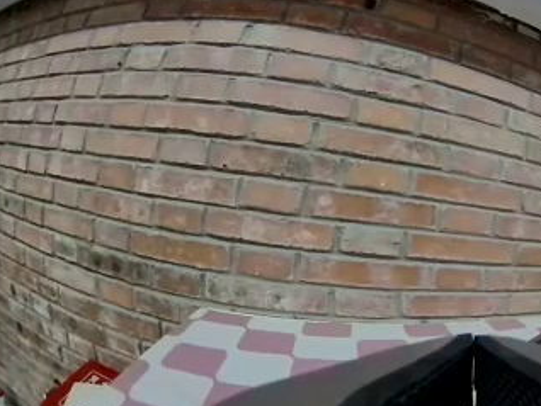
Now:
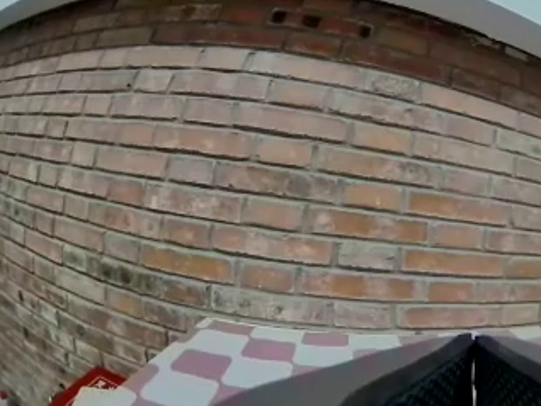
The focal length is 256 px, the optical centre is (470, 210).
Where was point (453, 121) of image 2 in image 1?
[463, 99]
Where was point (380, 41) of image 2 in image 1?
[386, 14]
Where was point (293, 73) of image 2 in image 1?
[293, 46]
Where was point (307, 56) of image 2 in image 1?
[308, 29]
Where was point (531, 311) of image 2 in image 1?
[540, 300]
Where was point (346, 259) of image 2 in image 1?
[348, 244]
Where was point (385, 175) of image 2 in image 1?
[391, 155]
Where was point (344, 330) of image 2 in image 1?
[347, 319]
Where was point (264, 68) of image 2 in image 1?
[262, 41]
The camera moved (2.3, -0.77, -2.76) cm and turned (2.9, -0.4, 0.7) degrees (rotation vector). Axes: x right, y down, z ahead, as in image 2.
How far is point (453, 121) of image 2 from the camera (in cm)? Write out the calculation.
Same point in image 1: (463, 99)
Lens distortion: too large to triangulate
Estimated depth ≈ 53.9 cm
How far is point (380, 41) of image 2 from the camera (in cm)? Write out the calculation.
Same point in image 1: (386, 14)
Lens distortion: too large to triangulate
Estimated depth ≈ 47.7 cm
